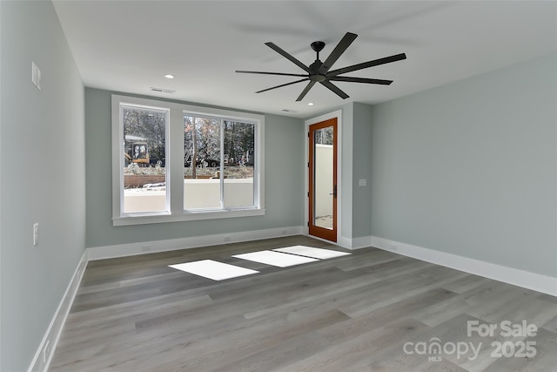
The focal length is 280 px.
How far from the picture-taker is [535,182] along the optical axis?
3283 millimetres

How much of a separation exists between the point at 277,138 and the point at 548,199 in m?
4.44

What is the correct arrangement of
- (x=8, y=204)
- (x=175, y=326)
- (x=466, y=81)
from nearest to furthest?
(x=8, y=204)
(x=175, y=326)
(x=466, y=81)

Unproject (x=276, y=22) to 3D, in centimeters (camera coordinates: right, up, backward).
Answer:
(-2, 148, -255)

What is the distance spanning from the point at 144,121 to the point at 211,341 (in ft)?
13.0

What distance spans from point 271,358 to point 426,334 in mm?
1307

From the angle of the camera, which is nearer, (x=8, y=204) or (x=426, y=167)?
(x=8, y=204)

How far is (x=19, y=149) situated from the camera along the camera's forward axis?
5.08ft

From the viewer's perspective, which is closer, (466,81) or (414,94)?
(466,81)

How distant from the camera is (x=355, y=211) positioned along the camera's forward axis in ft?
17.0

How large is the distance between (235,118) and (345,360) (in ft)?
15.4

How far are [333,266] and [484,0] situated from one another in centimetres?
338

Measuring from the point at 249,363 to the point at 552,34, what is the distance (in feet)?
13.2

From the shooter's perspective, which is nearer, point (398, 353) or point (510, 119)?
point (398, 353)

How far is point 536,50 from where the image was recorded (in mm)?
3049

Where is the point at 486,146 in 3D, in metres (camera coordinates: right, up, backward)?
(2.76, 0.52, -3.73)

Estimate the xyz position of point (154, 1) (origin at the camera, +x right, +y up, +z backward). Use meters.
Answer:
(-0.99, 1.48, -2.25)

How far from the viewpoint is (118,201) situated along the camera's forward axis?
15.0 feet

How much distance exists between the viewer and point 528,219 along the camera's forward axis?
3340 mm

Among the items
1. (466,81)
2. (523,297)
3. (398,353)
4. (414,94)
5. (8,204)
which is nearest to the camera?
(8,204)

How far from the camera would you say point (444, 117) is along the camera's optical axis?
13.8 feet

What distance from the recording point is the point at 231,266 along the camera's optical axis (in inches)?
163

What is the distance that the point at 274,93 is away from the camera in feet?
15.0
